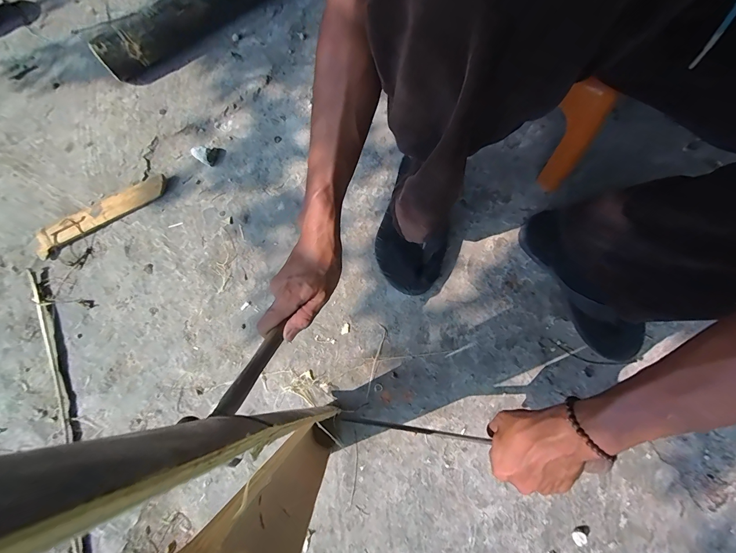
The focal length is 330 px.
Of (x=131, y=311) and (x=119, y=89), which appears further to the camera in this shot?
(x=119, y=89)

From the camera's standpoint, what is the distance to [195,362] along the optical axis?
0.596 meters

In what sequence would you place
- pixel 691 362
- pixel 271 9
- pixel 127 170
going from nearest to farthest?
pixel 691 362 < pixel 127 170 < pixel 271 9

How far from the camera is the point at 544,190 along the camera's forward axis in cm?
64.4

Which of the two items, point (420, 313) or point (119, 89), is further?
point (119, 89)

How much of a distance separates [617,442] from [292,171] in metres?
0.648

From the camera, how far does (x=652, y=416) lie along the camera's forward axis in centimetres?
27.7

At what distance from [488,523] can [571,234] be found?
0.465 metres

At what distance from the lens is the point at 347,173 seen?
0.397 m

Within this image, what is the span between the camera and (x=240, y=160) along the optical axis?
69.5 cm

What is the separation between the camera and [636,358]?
578mm

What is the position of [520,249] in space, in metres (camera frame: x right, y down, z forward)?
(0.287, -0.051, 0.628)

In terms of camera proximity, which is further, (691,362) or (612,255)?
(612,255)

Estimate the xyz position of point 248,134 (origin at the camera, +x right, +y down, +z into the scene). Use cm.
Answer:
(-25.3, -30.1, 70.9)

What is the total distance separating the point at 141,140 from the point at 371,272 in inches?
21.71

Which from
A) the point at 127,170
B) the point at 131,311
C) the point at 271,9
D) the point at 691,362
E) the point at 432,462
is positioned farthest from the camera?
the point at 271,9

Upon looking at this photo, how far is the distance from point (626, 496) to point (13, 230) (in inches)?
47.50

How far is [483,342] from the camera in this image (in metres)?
0.590

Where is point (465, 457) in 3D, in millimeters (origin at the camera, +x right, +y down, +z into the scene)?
(160, 295, 546)

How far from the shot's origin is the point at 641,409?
28.2 centimetres

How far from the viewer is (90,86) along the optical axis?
0.729 m

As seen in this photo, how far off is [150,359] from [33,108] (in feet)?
2.040

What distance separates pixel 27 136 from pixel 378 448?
95.7 cm
